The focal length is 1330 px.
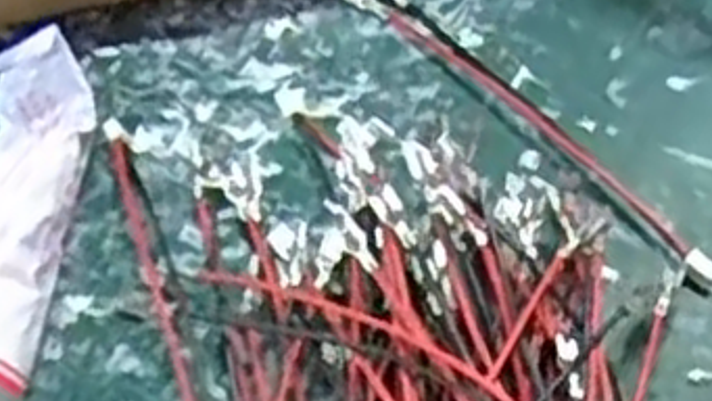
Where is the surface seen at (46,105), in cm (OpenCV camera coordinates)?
(-8.0, -2.5, 36.1)

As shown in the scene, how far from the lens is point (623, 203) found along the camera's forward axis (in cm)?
33.7

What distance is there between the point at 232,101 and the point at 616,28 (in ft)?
0.360

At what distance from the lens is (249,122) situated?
36.7cm

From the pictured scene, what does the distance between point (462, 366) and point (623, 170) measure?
87 millimetres

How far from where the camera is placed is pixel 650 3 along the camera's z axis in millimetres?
374

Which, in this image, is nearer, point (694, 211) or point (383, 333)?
point (383, 333)

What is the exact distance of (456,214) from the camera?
309 mm

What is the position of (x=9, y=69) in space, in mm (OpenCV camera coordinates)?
(-91, -35, 364)

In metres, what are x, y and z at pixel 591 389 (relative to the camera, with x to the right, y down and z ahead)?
(0.052, 0.042, 0.292)

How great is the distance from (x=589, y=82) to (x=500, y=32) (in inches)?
1.21

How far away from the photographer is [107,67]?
0.384 metres

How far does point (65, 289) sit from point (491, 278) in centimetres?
11.3

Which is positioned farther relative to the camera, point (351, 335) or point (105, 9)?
point (105, 9)

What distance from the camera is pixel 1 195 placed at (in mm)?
347

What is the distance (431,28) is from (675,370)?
4.80 inches

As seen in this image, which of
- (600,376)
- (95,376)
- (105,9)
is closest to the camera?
(600,376)

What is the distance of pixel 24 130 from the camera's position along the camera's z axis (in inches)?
14.37

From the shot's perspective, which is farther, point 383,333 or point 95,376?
point 95,376

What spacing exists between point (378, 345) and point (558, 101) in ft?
0.317

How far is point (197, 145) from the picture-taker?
1.199ft

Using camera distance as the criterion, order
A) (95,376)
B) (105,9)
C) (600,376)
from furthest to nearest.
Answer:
(105,9) > (95,376) > (600,376)

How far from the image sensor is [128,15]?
0.391 m
